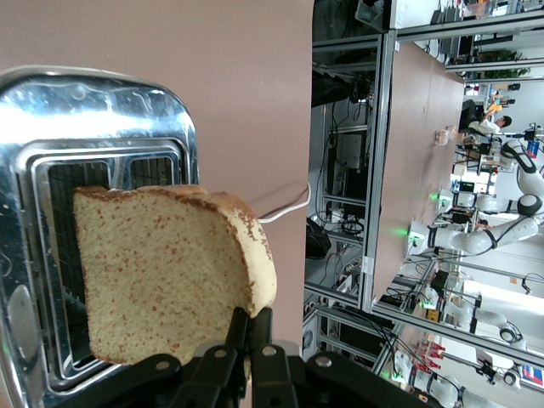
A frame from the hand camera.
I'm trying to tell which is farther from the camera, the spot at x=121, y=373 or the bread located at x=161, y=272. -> the bread located at x=161, y=272
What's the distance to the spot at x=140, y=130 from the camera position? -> 23cm
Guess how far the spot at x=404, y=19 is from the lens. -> 123cm
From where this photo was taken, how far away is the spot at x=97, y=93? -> 20cm
